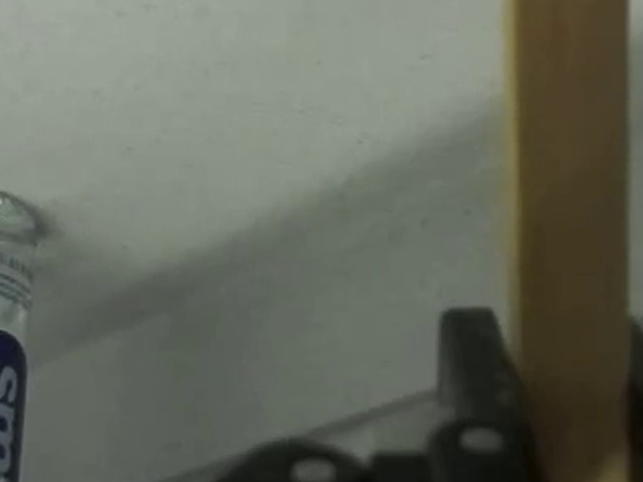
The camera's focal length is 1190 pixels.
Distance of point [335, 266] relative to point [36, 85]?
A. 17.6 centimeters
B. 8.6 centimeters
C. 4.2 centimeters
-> A.
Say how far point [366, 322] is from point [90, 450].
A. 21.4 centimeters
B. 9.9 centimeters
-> A.
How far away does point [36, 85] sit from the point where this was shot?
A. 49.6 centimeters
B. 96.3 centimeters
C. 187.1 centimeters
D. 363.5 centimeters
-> A.
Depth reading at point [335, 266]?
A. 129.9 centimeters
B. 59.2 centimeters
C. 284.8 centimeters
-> B.
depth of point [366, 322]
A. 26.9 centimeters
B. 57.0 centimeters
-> B.
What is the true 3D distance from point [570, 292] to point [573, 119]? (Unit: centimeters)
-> 2.0 centimeters
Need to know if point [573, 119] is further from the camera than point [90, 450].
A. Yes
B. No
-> B.
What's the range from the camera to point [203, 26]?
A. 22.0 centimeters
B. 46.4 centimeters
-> B.
